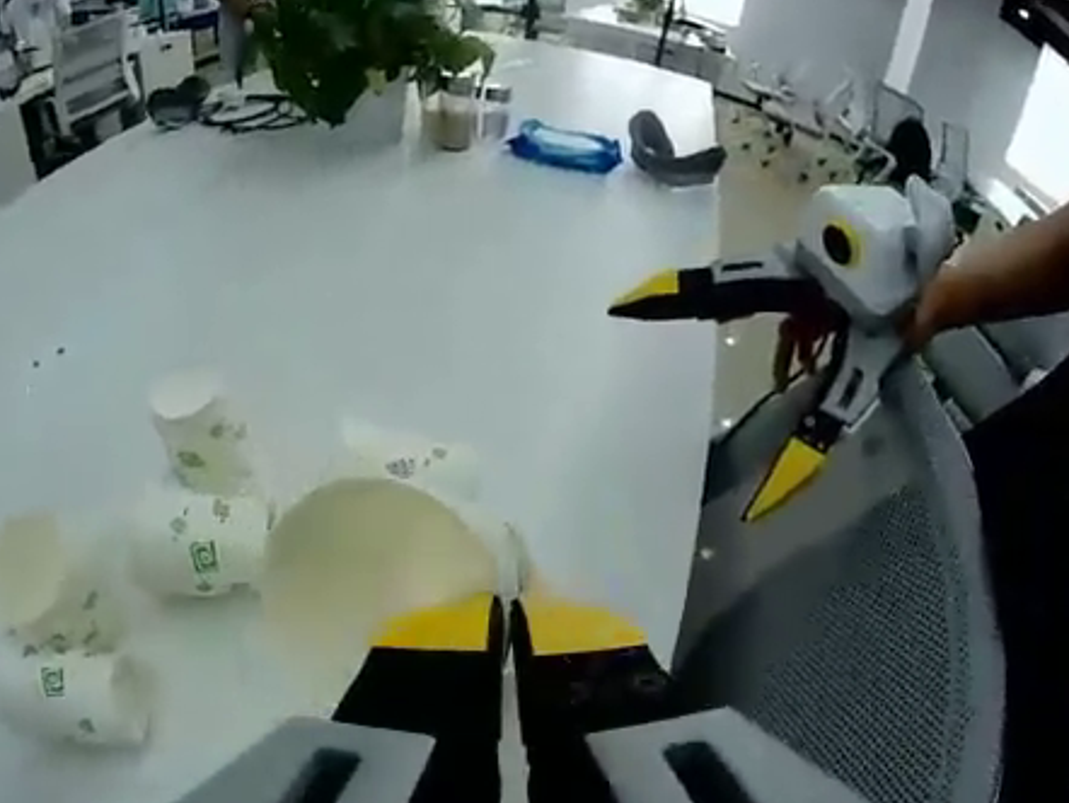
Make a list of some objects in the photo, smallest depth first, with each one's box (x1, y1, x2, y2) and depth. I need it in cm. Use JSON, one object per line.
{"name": "clear glass jar", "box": [431, 77, 479, 152], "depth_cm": 73.6}
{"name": "blue wet wipes pack", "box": [505, 119, 622, 174], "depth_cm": 75.6}
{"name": "clear glass jar", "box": [479, 82, 513, 140], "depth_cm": 77.9}
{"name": "dark gray curved object", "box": [629, 111, 726, 186], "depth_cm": 78.3}
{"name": "gray mesh chair", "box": [868, 82, 924, 143], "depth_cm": 199.4}

